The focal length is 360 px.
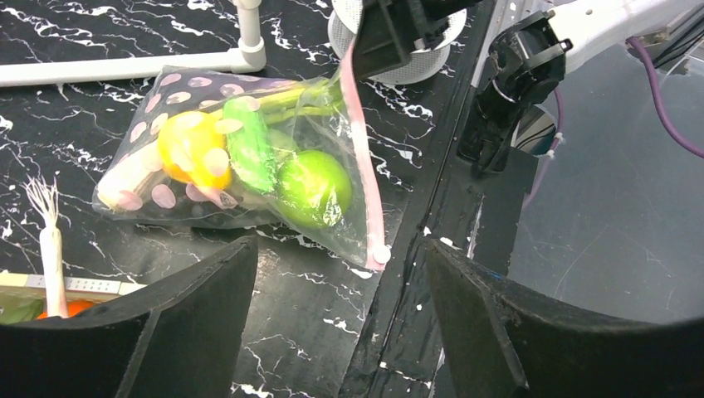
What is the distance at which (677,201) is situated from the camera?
0.53 m

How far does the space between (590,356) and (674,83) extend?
2.669ft

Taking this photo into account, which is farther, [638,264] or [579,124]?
[579,124]

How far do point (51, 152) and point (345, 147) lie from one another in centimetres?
37.3

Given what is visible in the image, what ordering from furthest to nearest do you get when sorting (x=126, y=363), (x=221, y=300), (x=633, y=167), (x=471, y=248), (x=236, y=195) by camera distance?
(x=633, y=167), (x=471, y=248), (x=236, y=195), (x=221, y=300), (x=126, y=363)

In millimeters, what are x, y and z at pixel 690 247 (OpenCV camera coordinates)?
(485, 63, 499)

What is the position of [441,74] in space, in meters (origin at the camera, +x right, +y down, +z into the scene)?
(0.150, -0.201, 0.560)

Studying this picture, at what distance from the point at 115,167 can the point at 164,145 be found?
0.07 m

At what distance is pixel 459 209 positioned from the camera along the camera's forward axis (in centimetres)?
48.1

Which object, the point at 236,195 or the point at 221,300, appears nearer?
the point at 221,300

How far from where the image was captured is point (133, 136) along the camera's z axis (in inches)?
14.97

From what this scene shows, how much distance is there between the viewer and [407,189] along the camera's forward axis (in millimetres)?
481

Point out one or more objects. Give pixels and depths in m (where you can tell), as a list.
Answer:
- leek (51, 257): 0.304 m
- zipper (366, 170)

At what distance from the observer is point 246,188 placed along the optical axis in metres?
0.34

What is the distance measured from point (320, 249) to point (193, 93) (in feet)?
0.74

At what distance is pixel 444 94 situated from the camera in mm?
547

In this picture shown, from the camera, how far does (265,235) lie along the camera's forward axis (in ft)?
1.43

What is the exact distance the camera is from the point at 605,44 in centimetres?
39.8
